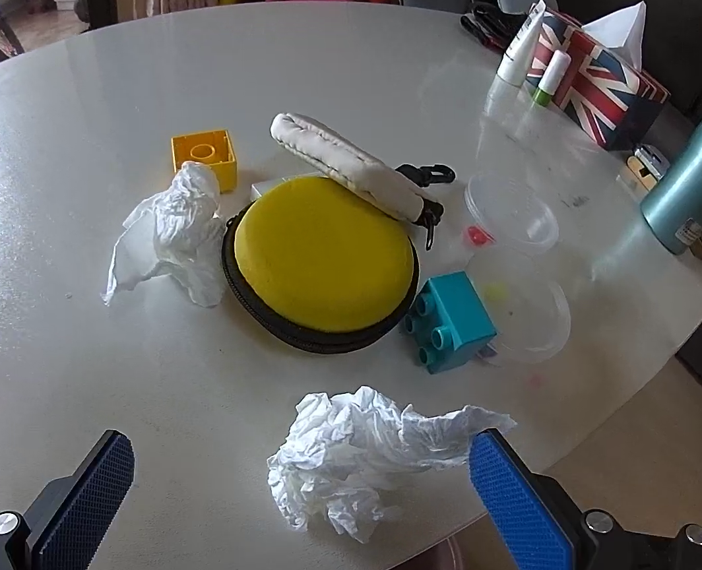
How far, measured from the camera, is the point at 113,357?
148 millimetres

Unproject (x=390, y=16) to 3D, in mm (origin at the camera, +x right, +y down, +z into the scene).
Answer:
(63, -355, 450)

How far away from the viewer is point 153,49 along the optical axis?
1.006 feet

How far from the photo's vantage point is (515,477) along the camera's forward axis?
84mm

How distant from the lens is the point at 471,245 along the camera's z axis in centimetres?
22.7

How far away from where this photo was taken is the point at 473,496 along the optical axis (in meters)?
0.148

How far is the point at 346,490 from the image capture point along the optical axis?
119mm

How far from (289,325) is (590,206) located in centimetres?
27.8

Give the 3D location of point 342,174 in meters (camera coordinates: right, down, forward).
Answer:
(-0.003, -0.044, 0.157)

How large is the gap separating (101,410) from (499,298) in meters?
0.200

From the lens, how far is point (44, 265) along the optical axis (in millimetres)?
164

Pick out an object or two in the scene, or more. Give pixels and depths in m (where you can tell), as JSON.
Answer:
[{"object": "flag-printed tissue box", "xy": [595, 82], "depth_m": 0.338}, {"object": "teal brick", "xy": [450, 322], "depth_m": 0.155}, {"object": "crumpled white tissue", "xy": [364, 464], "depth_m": 0.117}, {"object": "yellow brick", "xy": [206, 158]}, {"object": "white table", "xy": [1, 174], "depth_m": 0.193}, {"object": "beige pouch", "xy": [344, 164], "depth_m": 0.156}]

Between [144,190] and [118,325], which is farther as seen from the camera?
[144,190]

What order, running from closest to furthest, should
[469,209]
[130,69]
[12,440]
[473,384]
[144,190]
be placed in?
[12,440] < [473,384] < [144,190] < [469,209] < [130,69]

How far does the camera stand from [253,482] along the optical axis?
0.135 meters

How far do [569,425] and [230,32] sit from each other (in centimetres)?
43.1

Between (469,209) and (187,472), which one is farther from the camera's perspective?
(469,209)

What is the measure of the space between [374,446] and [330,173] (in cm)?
10.6
